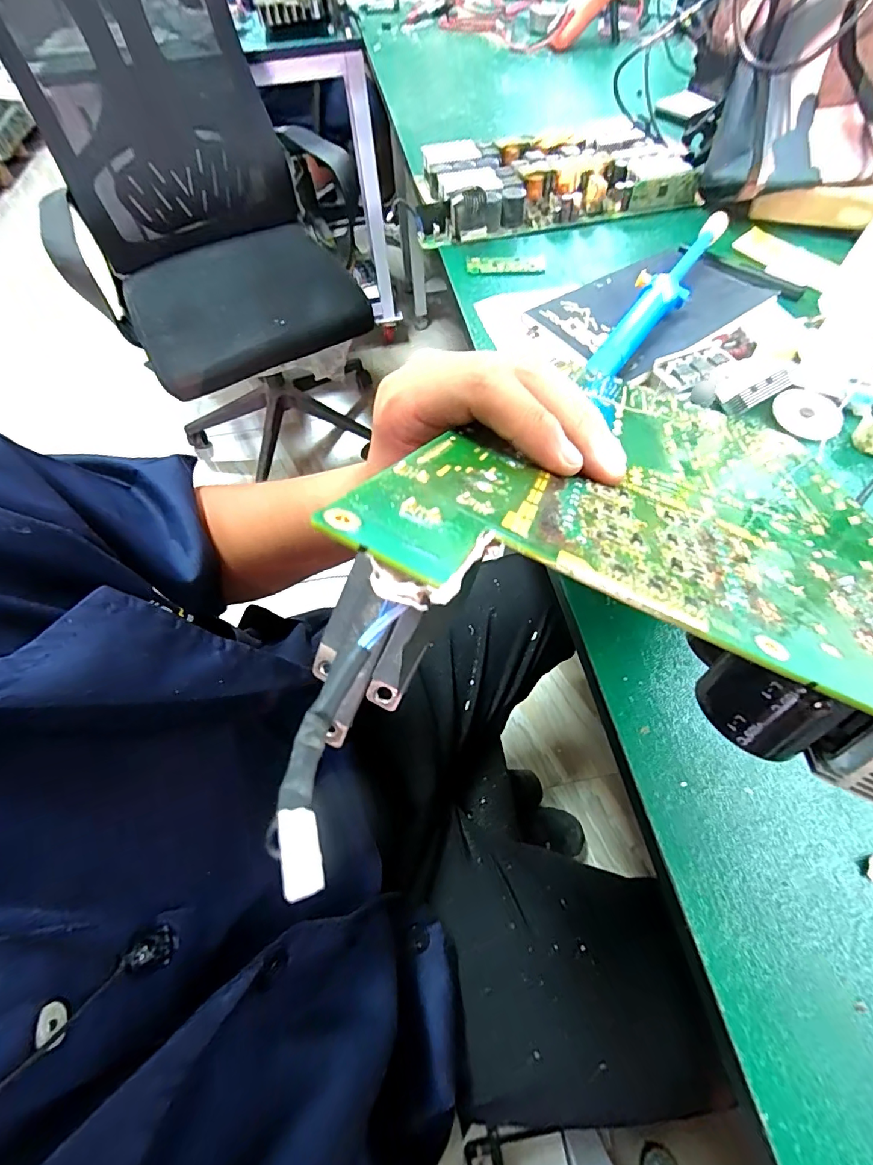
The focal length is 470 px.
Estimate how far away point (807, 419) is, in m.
0.39
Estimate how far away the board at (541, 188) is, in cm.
61.6
